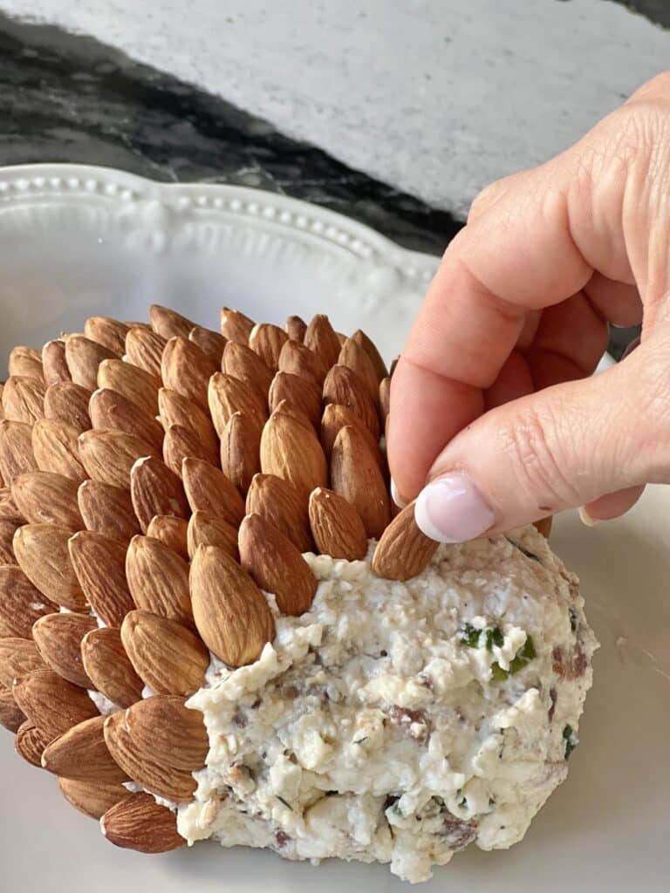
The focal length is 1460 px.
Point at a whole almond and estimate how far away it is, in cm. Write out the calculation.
Pixel: (229, 607)
Edges: (201, 546), (251, 662)
Span in pixels = sqrt((251 - 201)^2 + (662 - 546)^2) = 126 px
Real span: about 2.2 cm
Depth = focal length * real span / span in pixels = 1460 * 2.2 / 126 = 25.5 cm
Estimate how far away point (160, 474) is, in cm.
26.7
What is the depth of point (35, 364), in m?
0.31
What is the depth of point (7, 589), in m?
0.27
